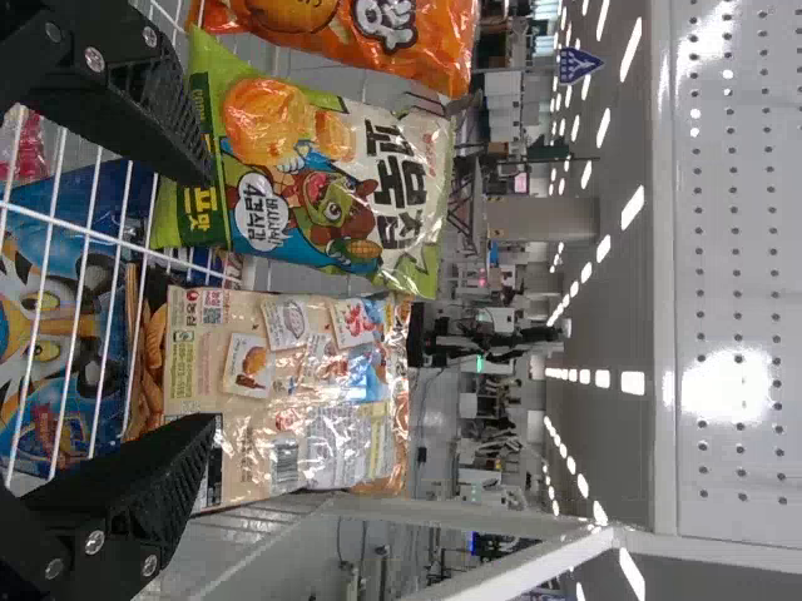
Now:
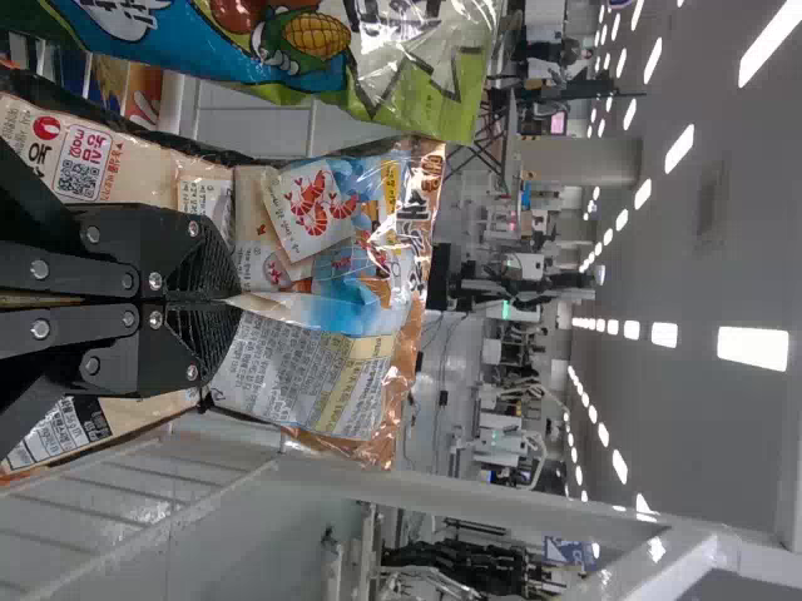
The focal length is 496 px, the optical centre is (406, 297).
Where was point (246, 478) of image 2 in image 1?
[316, 510]
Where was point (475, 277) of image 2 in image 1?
[449, 333]
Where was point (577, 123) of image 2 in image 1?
[538, 181]
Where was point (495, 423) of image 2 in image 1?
[474, 479]
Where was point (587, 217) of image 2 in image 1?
[553, 269]
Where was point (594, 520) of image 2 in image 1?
[540, 524]
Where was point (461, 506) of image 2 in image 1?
[456, 521]
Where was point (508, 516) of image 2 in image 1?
[486, 526]
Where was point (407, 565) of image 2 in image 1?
out of view
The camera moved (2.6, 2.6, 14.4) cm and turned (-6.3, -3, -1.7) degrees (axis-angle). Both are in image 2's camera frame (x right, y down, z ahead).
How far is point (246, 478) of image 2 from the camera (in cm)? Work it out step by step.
Match in image 1: (316, 510)
Lens distortion: small
With the camera's turn undone = (316, 510) rotated by (6.3, 3, 1.7) degrees = (340, 444)
Parallax in x = 340 - 246 = 94 px
Pixels from centre = 340 - 406 = -66 px
Depth = (focal length * move right - pixels from centre * move ahead) / parallax = (496 * 2.6 - (-66) * 14.4) / 94 = (1289.6 - (-950.4)) / 94 = 2240 / 94 = 23.8 cm
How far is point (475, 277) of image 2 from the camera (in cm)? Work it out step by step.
Match in image 1: (449, 333)
Lens distortion: small
With the camera's turn undone = (449, 333) rotated by (6.3, 3, 1.7) degrees = (475, 280)
Parallax in y = 280 - 277 = 3 px, too small to triangulate
Estimated depth ≈ 447.0 cm
